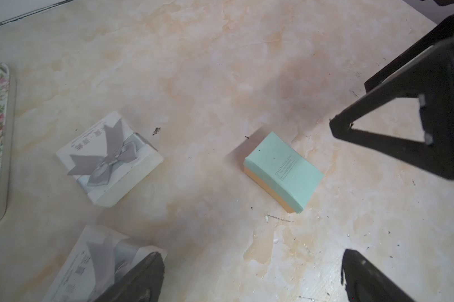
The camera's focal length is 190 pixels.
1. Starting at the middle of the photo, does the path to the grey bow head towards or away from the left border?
towards
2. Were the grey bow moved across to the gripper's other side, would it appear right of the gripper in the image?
yes
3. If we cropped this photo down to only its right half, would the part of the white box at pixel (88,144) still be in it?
no
